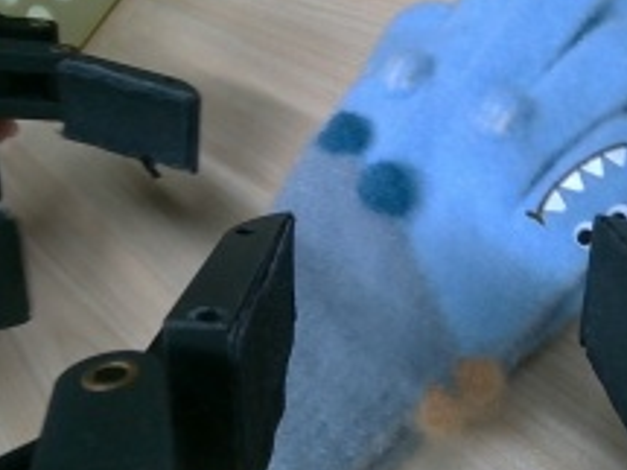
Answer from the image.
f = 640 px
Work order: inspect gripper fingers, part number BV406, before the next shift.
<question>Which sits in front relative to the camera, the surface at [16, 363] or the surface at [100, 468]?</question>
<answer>the surface at [100, 468]</answer>
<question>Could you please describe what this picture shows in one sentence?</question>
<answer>A fuzzy blue and grey glove-like item with pom-poms and a cartoon toothy mouth lies on a light wood-grain surface, with black gripper parts in the foreground.</answer>
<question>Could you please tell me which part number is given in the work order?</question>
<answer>BV406</answer>
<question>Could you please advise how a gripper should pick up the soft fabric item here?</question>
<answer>Gently pinch a fold of fabric</answer>
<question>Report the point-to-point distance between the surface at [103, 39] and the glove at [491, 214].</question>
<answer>21 centimeters</answer>
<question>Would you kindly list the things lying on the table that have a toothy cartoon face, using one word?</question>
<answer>Glove</answer>
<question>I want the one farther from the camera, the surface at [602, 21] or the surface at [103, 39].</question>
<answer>the surface at [103, 39]</answer>
